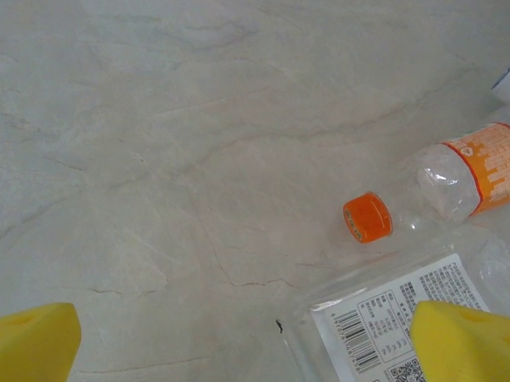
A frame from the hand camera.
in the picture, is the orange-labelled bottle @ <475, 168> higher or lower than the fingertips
In the picture, the orange-labelled bottle @ <475, 168> appears higher than the fingertips.
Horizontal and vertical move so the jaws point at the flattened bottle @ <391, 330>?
About 7.9 centimetres to the right and 7.1 centimetres down.
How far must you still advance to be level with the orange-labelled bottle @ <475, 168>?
Estimated 11.8 centimetres.
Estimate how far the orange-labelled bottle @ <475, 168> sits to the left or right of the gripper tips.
Something like 14.1 centimetres to the right.
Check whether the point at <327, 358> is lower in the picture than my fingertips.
Yes.
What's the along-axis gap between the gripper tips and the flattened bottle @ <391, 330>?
Estimated 5.9 centimetres.
